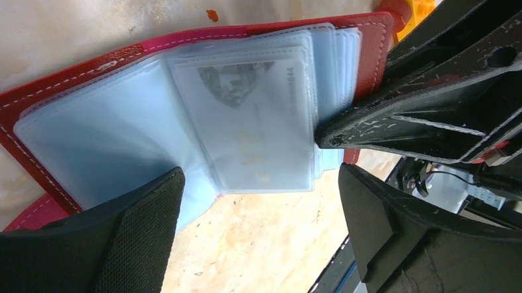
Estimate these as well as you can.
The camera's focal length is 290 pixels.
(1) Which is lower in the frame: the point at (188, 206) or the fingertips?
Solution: The point at (188, 206).
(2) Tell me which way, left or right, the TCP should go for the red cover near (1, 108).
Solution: Left.
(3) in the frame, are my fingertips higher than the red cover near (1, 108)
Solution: No.
